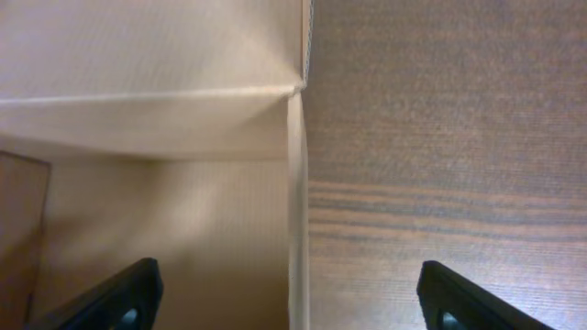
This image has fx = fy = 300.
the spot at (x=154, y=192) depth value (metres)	0.21
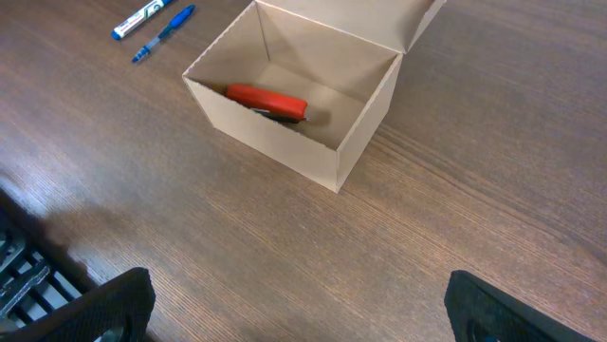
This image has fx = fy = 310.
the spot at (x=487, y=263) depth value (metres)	0.31
